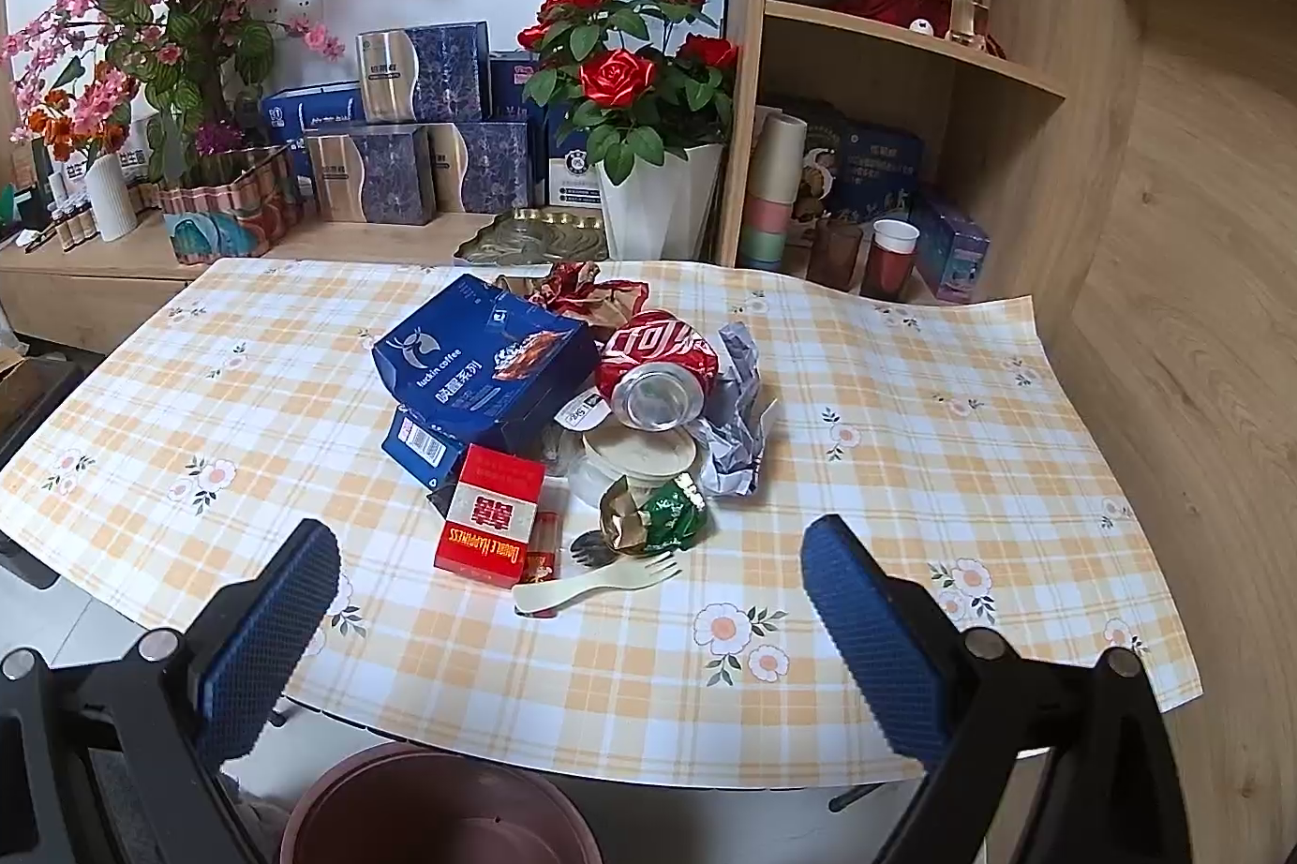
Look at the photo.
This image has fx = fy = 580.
Question: If this image were split down the middle into two tiles, which tile would lack the white lid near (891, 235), right or left?
Answer: left

Question: If this photo were mirrored left to right, would the white lid end up on the right half?
Answer: no

